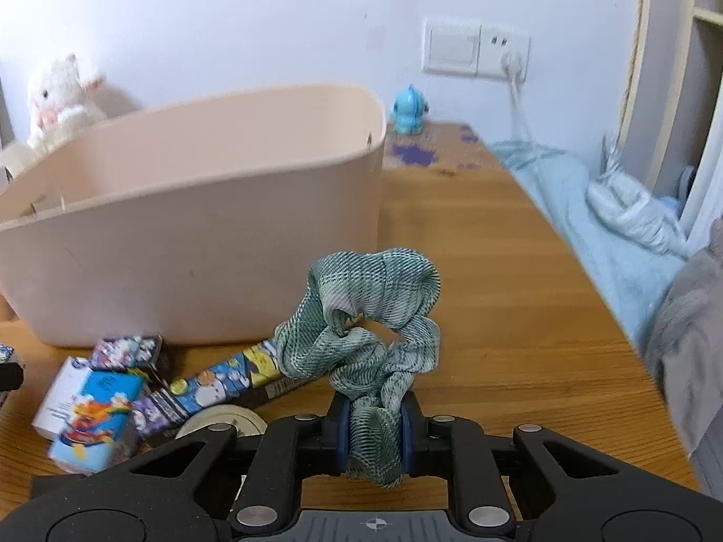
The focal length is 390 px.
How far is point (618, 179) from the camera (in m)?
0.52
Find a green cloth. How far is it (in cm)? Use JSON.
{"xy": [392, 286], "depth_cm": 11.3}
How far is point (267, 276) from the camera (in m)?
0.19
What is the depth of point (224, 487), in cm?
7.7
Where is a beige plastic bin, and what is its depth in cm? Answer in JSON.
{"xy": [187, 227], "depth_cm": 15.9}
